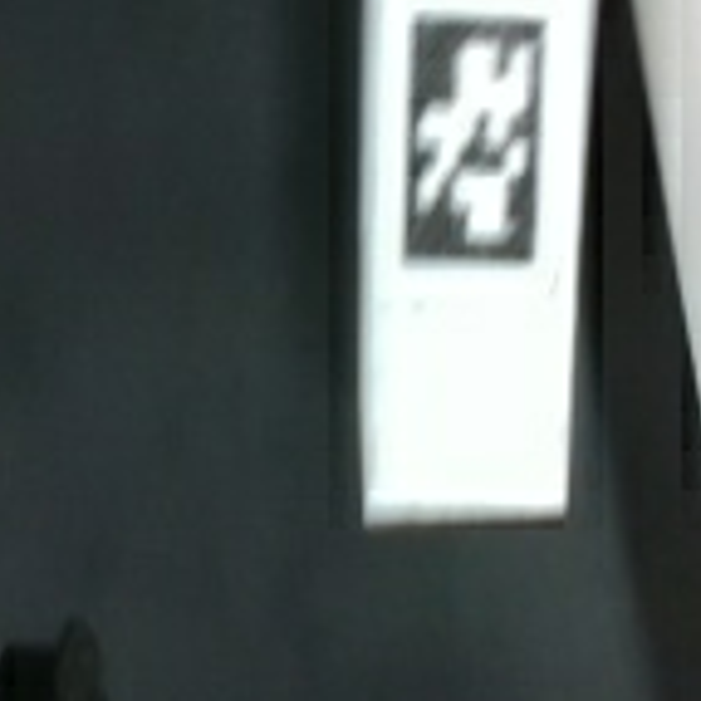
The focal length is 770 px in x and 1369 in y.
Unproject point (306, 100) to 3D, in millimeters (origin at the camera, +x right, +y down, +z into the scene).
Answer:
(-8, -25, 134)

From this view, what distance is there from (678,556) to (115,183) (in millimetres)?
111

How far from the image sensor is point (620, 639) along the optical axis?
0.490 feet

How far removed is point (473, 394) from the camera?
0.11 meters

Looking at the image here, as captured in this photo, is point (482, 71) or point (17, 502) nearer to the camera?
point (482, 71)

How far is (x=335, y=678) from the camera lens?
0.492 ft

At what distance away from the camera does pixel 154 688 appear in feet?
0.49

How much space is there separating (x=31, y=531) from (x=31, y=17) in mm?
52

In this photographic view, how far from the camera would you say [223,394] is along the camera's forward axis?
0.14 meters

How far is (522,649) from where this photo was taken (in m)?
0.15

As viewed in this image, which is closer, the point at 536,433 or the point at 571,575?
the point at 536,433

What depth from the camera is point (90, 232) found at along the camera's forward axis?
0.450 ft

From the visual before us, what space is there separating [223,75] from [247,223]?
0.01 meters

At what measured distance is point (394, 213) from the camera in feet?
0.36

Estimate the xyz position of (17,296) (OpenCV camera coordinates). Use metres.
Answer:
(-0.059, -0.005, 0.138)

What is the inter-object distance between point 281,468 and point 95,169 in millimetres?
44

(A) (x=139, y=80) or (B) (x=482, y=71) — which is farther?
(A) (x=139, y=80)

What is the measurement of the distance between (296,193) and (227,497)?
0.03 m

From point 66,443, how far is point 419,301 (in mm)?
70

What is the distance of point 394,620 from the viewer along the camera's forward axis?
148 millimetres

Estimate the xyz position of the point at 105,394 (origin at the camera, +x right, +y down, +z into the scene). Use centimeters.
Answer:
(-4.4, 0.4, 14.1)
